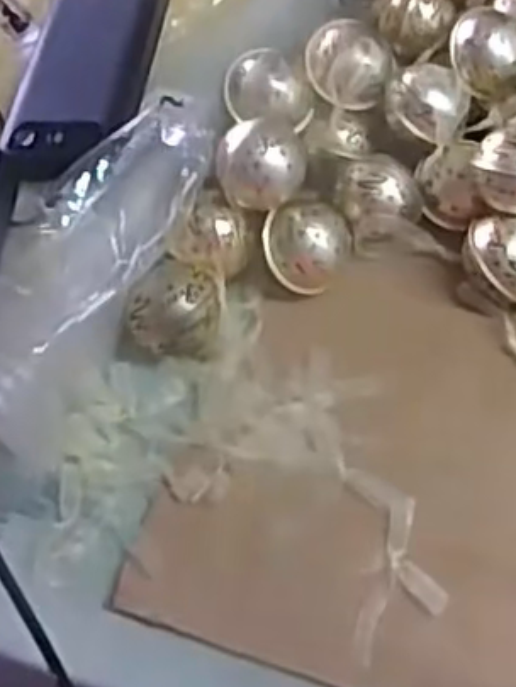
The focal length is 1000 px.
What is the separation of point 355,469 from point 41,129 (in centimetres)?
26.7

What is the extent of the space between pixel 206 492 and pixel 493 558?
15.7cm

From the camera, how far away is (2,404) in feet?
1.804

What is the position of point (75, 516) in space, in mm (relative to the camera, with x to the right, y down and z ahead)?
(-95, 89, 579)

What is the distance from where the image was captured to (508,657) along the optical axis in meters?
0.527

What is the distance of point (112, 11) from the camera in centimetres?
62.8

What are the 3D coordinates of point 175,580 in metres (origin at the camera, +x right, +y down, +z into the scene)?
(-0.041, 0.120, 0.565)

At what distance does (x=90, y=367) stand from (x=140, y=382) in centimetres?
3.4

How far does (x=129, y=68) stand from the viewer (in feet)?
2.029

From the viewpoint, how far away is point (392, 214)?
62.9 cm

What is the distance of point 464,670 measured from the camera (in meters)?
0.526

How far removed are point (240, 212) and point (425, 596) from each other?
0.245 metres

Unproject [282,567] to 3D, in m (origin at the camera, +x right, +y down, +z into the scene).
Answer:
(0.015, 0.115, 0.561)

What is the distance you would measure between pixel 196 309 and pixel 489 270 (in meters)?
0.177

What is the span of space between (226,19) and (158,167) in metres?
0.146

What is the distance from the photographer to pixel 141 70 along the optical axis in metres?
0.619

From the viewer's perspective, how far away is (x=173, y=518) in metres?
0.574

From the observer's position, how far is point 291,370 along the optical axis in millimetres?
616
